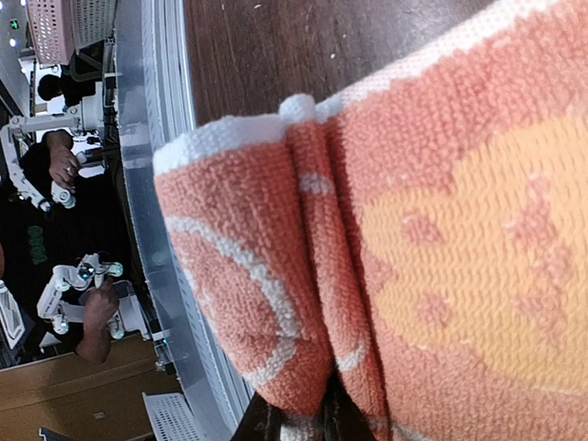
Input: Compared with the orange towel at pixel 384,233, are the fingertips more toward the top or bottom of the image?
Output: Bottom
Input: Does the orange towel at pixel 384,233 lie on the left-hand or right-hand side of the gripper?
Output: Right
